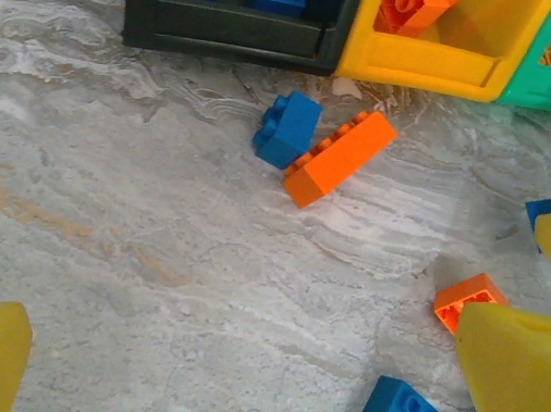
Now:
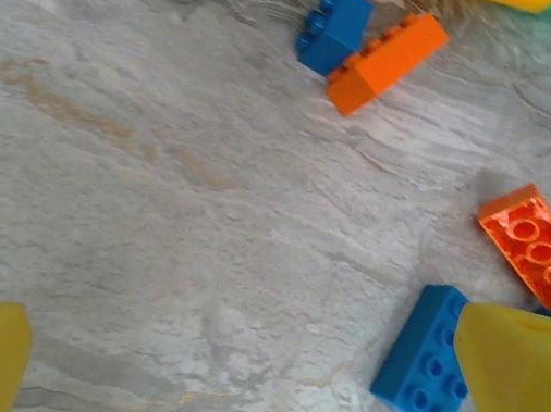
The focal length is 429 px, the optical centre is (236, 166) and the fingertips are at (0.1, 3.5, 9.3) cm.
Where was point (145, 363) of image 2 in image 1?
out of view
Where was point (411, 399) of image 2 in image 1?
out of view
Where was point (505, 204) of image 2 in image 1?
[459, 293]
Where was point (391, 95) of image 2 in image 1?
[348, 184]
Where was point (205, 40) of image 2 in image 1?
[165, 140]
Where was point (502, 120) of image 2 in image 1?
[459, 204]
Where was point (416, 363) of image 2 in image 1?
out of view
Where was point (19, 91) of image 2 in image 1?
out of view
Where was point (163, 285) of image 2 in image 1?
[114, 383]
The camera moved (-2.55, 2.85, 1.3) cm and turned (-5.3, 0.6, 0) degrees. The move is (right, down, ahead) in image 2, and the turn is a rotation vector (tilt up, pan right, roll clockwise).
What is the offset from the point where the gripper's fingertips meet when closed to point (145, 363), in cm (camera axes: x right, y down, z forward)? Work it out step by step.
Same point in image 1: out of view, so can't triangulate
Depth by eye ≈ 17.8 cm
Right of the camera = (x - centre x) × depth / focal length = (145 - 236) × 17.8 / 429 = -3.8 cm
Down from the camera = (y - centre y) × depth / focal length = (363 - 166) × 17.8 / 429 = 8.2 cm
From the fingertips = (right, down, depth) - fingertips = (-3.8, 8.2, 17.8) - (0.1, 3.5, 9.3) = (-3.9, 4.7, 8.5) cm
Between the fingers? no
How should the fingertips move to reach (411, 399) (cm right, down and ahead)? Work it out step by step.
Same point in image 1: out of view, so can't triangulate
Depth by eye ≈ 19.0 cm
Right of the camera ≈ 7.9 cm
Down from the camera ≈ 10.5 cm
From the fingertips = (right, down, depth) - fingertips = (7.9, 10.5, 19.0) - (0.1, 3.5, 9.3) = (7.8, 7.0, 9.7) cm
Between the fingers? no
